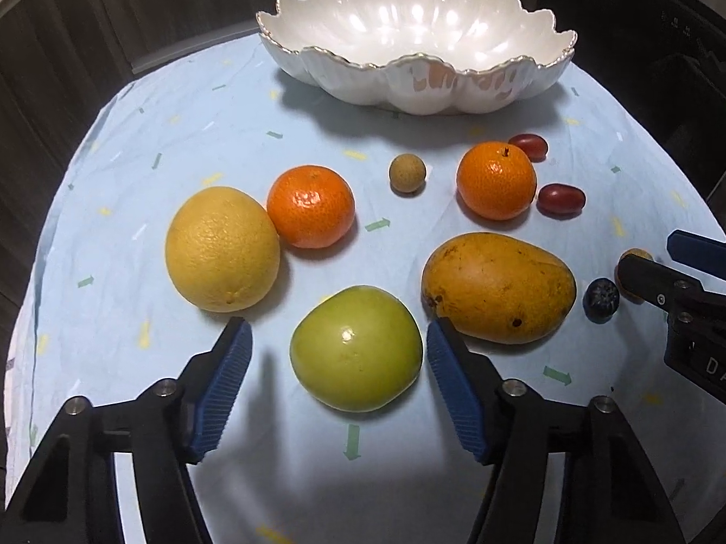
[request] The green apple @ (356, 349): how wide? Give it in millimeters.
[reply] Just about 44 mm.
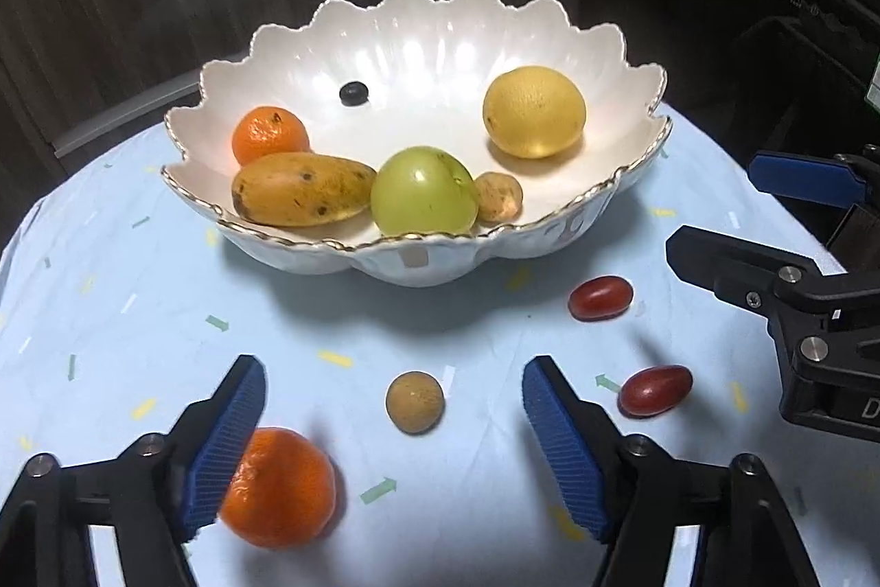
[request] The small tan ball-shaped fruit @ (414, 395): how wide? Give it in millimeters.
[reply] Just about 22 mm.
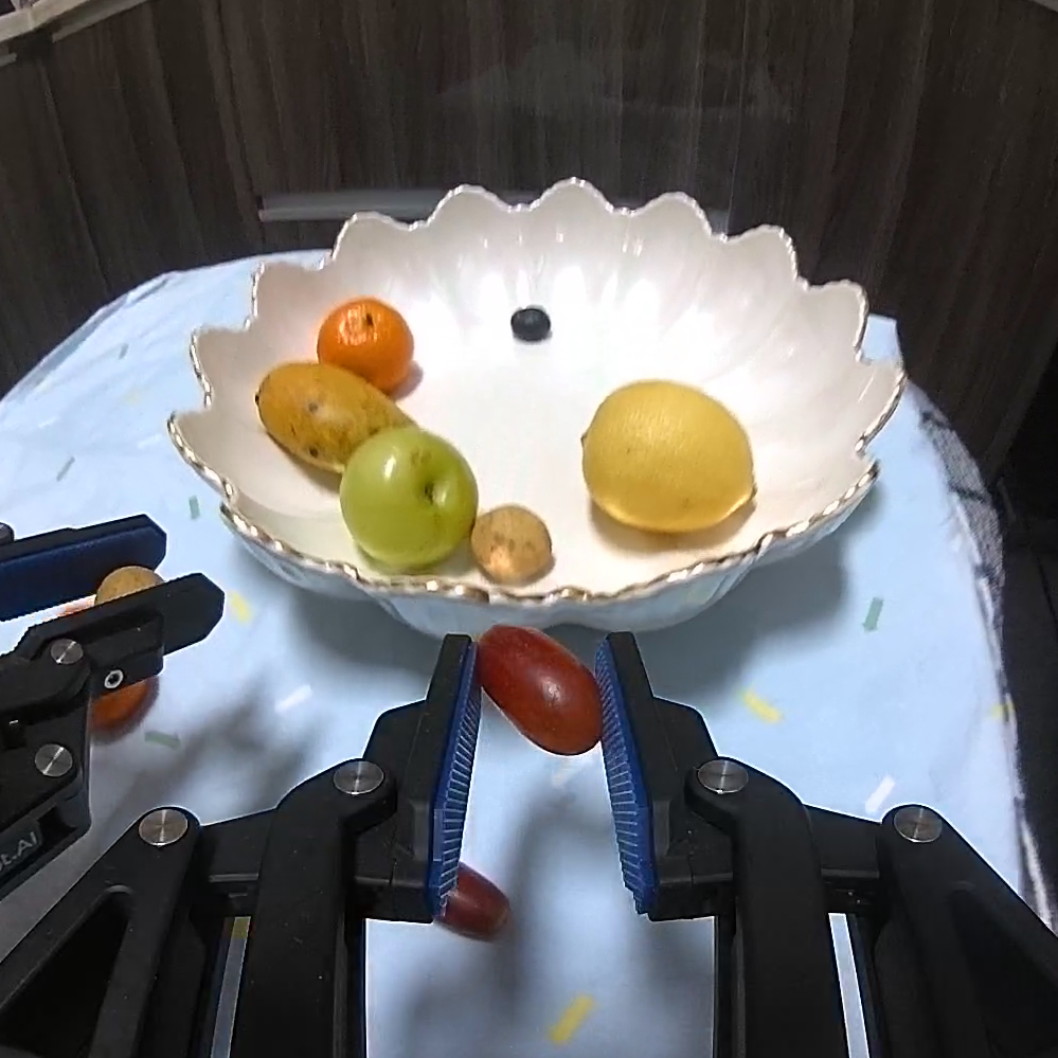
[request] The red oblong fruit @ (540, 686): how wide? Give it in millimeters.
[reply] Just about 16 mm.
